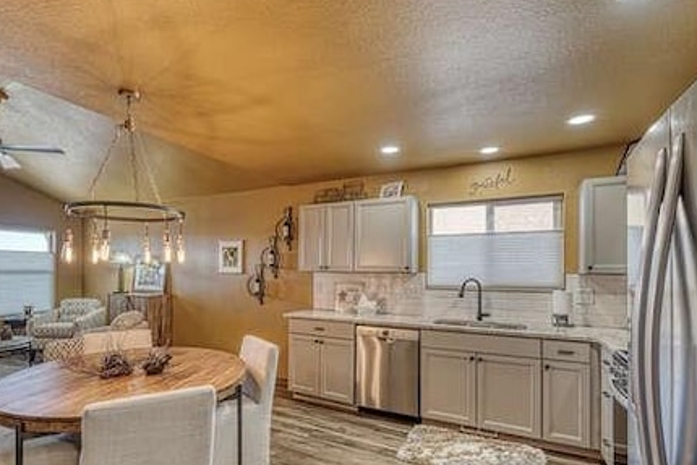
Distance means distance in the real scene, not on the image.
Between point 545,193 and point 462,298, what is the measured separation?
121cm

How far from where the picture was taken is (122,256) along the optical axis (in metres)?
7.06

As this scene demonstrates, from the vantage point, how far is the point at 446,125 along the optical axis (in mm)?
3264

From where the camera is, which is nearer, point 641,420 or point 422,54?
point 641,420

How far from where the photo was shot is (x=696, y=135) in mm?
926

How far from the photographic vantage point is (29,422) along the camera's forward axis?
5.12 ft

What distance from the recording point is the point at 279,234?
5391 mm

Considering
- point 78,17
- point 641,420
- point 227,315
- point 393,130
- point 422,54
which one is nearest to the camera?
point 641,420

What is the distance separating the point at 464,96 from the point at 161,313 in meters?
5.23

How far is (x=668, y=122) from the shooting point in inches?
42.6

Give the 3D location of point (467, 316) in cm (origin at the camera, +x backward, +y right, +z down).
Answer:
(-415, 115, 85)

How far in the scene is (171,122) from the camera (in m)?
3.17

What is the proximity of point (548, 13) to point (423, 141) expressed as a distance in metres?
1.75

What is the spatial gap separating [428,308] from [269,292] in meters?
2.15

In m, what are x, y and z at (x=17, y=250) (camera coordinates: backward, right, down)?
(-6.57, -5.51, 0.31)

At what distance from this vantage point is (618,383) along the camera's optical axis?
2.55m

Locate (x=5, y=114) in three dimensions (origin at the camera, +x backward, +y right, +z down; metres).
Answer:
(-4.73, -3.98, -1.35)

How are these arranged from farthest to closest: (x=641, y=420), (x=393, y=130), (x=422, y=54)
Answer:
(x=393, y=130) > (x=422, y=54) > (x=641, y=420)

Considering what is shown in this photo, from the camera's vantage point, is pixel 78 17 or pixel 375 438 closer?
pixel 78 17

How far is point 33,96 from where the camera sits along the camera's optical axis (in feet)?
13.7

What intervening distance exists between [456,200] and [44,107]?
4.42 metres

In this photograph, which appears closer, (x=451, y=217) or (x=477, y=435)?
(x=477, y=435)

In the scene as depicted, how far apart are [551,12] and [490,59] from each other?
408 mm
